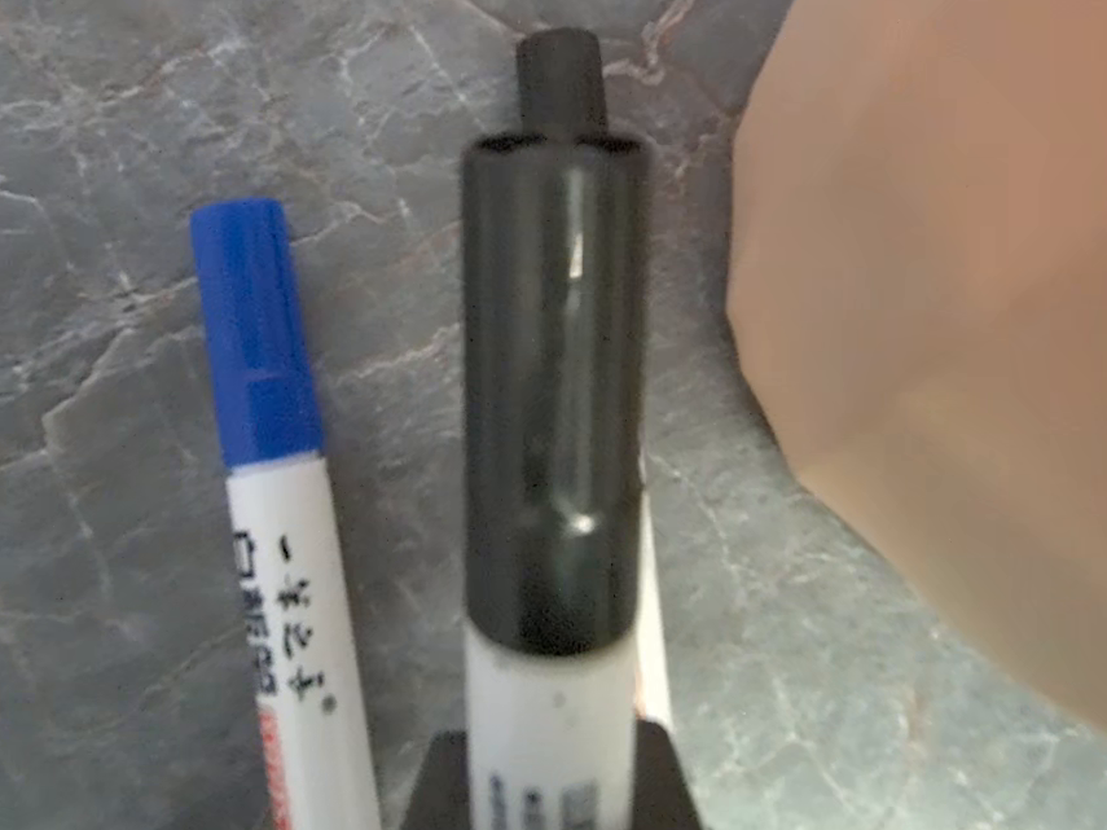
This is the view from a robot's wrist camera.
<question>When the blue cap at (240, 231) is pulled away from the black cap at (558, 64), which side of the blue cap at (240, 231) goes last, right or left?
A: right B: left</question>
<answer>A</answer>
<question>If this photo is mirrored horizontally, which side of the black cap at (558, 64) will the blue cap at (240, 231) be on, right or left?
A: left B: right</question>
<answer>B</answer>
